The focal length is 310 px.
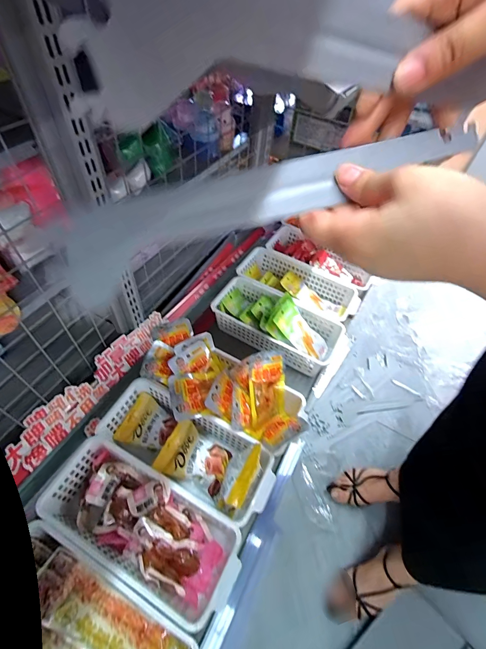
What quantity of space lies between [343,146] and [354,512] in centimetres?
86.1

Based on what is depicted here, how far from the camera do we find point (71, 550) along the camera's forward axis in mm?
443

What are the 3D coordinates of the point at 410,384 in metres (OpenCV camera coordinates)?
(0.560, 0.200, 1.049)

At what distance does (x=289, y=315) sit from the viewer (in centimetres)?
70.6

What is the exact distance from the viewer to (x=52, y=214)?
0.48 m

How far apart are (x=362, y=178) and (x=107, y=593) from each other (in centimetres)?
57.7

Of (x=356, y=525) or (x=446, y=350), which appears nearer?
(x=356, y=525)

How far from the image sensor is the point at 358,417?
964 millimetres

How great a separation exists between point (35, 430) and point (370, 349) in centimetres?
99.0

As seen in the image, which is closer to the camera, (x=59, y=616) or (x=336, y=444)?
(x=59, y=616)

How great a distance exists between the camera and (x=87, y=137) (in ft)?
1.31

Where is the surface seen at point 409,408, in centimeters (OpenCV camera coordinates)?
(52.8, 26.5, 99.6)

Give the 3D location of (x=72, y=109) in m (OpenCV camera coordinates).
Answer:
(-0.199, -0.251, 0.367)

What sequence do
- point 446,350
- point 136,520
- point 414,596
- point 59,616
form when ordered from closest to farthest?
point 59,616
point 136,520
point 414,596
point 446,350

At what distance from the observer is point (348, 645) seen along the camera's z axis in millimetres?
637

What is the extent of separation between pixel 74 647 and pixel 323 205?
0.57 metres

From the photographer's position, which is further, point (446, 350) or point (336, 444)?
point (446, 350)

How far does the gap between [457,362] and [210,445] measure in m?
0.97

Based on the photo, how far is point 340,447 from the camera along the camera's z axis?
893 mm

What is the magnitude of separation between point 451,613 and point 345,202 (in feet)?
3.10

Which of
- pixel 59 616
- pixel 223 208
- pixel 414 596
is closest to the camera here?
pixel 223 208

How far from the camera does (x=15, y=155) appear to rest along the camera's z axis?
0.38 metres

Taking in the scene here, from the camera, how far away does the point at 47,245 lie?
19.50 inches
